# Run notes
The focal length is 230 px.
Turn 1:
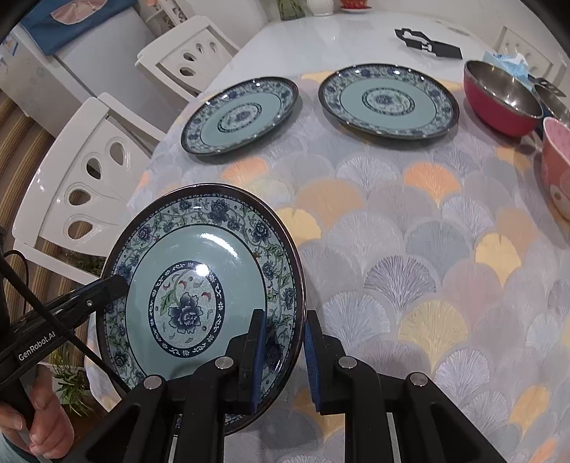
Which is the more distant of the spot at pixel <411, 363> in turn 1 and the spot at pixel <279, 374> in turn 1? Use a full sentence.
For the spot at pixel <411, 363> in turn 1 versus the spot at pixel <279, 374> in turn 1, the deeper object is the spot at pixel <411, 363> in turn 1.
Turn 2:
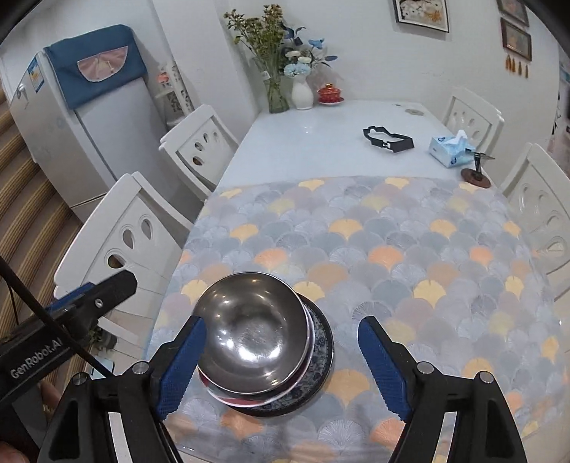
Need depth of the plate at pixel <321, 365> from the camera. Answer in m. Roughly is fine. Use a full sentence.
The scene depth at the plate at pixel <321, 365> is 0.24 metres.
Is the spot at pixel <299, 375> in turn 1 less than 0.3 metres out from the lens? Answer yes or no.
yes
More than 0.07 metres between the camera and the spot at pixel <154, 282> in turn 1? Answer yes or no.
yes
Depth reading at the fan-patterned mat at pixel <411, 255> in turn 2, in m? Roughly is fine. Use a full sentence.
The camera sees the fan-patterned mat at pixel <411, 255> in turn 2 at a depth of 0.34 metres.
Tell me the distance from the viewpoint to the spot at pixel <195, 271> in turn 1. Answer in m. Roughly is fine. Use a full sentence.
The scene depth at the spot at pixel <195, 271> in turn 1 is 0.15 metres.
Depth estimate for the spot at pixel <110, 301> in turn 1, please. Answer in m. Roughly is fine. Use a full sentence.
The camera is separated from the spot at pixel <110, 301> in turn 1 by 0.14 metres.
